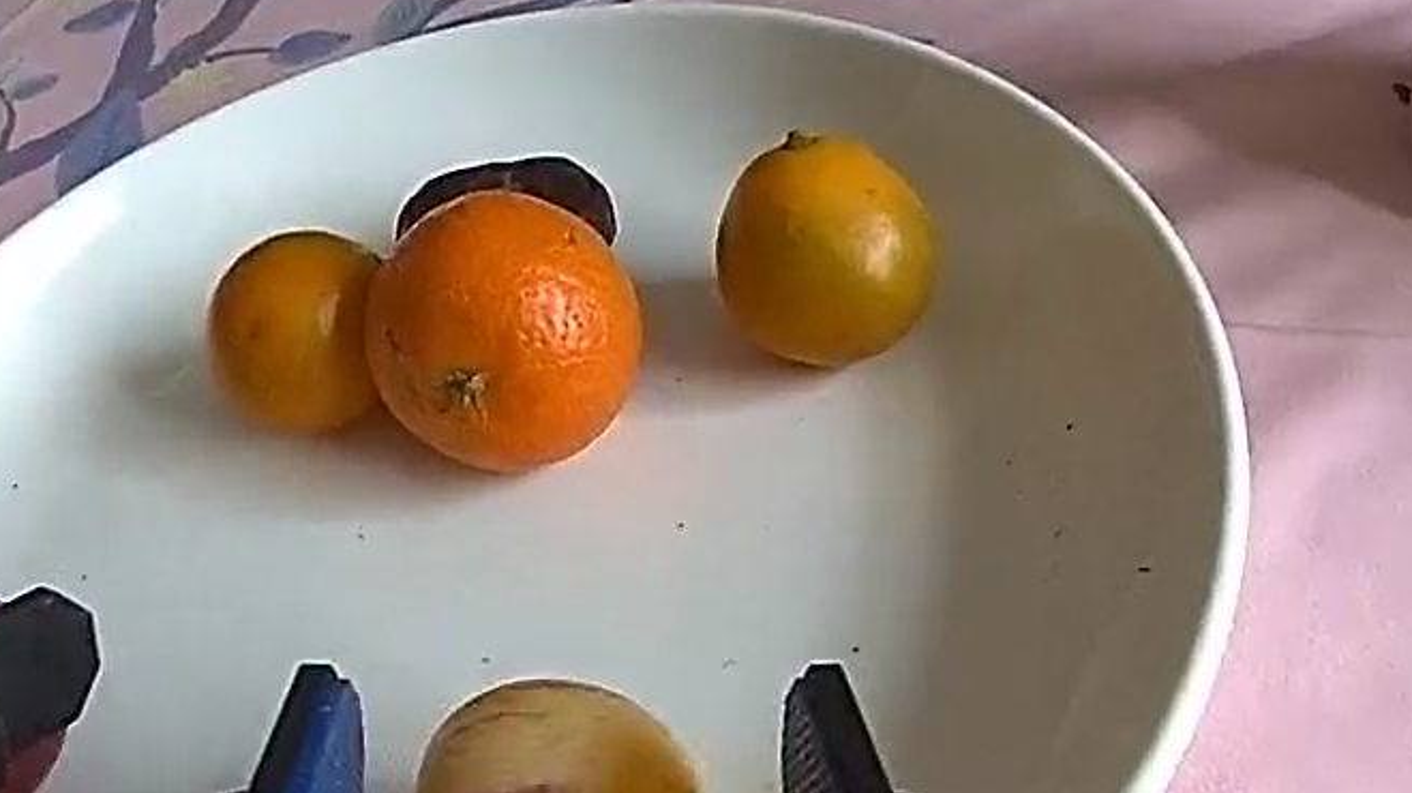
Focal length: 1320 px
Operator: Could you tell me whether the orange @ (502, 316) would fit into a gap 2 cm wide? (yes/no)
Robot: no
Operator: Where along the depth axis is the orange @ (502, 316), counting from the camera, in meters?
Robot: about 0.201 m
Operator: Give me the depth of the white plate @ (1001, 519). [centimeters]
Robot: about 18.9 cm
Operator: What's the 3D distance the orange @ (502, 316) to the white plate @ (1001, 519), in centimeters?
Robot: about 8.1 cm
